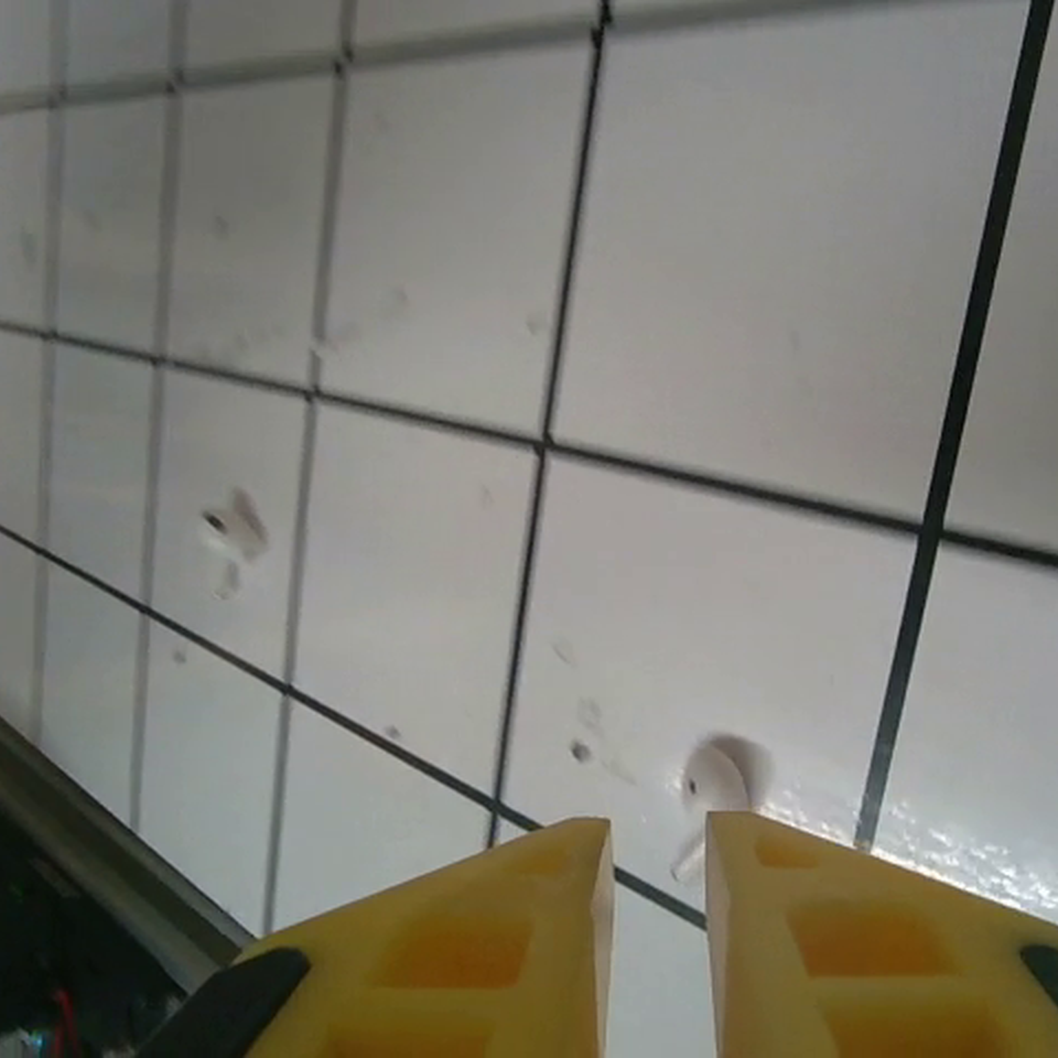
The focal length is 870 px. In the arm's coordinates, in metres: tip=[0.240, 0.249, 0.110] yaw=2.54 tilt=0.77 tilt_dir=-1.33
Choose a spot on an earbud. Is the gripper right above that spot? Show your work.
Earbud: at (713, 779)
Where the gripper would land: (937, 716)
Error right in the picture ≈ -0.050 m
Error up in the picture ≈ -0.019 m
Picture right, in the arm's axes = (cos(yaw), sin(yaw)) = (cos(2.54), sin(2.54)) = (-0.824, 0.566)
Picture up, in the arm's axes = (-sin(yaw), cos(yaw)) = (-0.566, -0.824)
Move = error right × picture right + error up × picture up = -0.050 × (-0.824, 0.566) + (-0.019) × (-0.566, -0.824) = (0.052, -0.013) m
Target = tip + move = (0.240, 0.249) + (0.052, -0.013) = (0.292, 0.236) m
Length of the move = √(0.052² + (-0.013)²) = 0.054 m
Lined up (within 0.02 m)? 0.054 ≥ 0.02, so no
